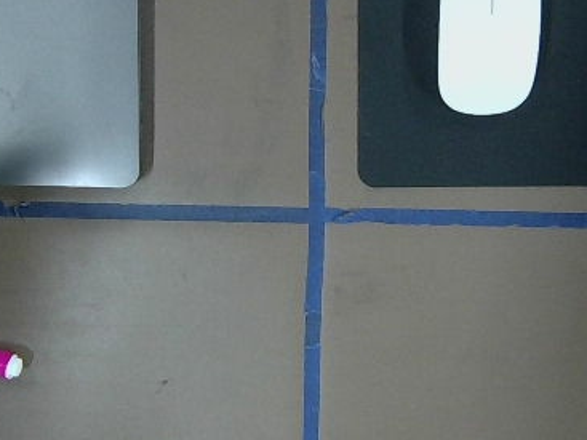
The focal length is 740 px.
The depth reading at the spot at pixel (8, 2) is 43.5 cm.
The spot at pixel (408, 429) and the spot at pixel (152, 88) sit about 26.8 cm from each other.
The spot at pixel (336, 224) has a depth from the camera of 45.9 cm.
